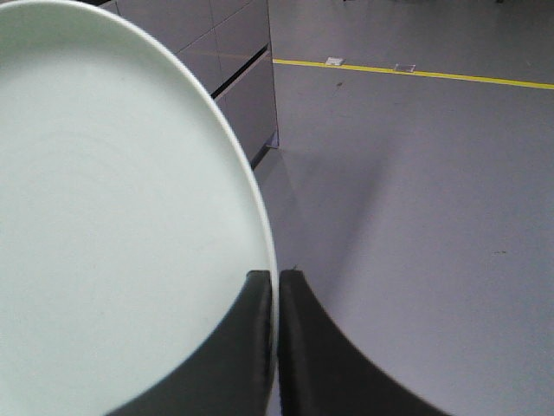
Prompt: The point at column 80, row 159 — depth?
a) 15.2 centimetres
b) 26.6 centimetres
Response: a

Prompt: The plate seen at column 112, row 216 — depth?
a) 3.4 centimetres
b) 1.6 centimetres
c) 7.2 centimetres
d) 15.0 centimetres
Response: d

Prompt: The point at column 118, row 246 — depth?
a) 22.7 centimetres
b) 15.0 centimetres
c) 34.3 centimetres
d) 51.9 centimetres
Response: b

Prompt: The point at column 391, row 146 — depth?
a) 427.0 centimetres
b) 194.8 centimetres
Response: b

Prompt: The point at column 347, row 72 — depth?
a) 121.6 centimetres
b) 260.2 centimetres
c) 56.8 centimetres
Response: b

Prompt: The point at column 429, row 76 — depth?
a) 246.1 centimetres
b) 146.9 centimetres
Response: a

